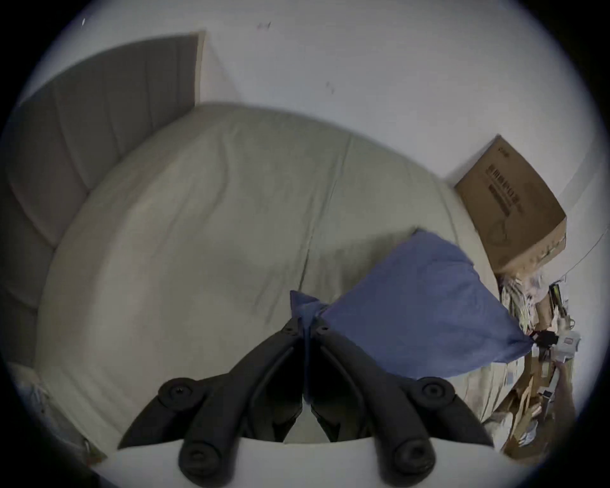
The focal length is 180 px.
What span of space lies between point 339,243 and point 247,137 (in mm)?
420

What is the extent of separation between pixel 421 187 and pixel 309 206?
0.546 metres

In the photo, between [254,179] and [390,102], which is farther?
[390,102]

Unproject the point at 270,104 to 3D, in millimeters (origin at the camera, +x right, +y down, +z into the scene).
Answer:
(-152, -617, 626)

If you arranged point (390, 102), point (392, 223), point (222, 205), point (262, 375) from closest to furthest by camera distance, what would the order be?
point (262, 375), point (222, 205), point (392, 223), point (390, 102)

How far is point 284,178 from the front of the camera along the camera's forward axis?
388mm

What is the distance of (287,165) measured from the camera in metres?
0.421

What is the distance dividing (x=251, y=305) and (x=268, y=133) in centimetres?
52.1

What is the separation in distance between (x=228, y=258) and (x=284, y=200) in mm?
161

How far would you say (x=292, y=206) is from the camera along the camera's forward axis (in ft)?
1.138

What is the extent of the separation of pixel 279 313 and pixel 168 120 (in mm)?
755

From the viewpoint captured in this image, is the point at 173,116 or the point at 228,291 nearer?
the point at 228,291

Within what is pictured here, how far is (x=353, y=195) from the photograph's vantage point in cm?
42.4

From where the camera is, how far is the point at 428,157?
0.742 m

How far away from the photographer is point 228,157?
387mm

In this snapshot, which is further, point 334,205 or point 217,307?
point 334,205

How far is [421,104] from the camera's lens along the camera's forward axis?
528 mm

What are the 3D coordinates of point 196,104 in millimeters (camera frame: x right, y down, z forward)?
(-507, -656, 570)

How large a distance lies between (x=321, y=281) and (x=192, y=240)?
8.56 inches

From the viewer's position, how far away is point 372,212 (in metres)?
0.409

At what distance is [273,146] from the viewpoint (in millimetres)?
459

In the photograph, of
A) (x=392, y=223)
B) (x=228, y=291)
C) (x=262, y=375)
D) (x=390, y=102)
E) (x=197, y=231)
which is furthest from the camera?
(x=390, y=102)

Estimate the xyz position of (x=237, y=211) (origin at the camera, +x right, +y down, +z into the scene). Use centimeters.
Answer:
(-12.1, -6.0, 30.7)
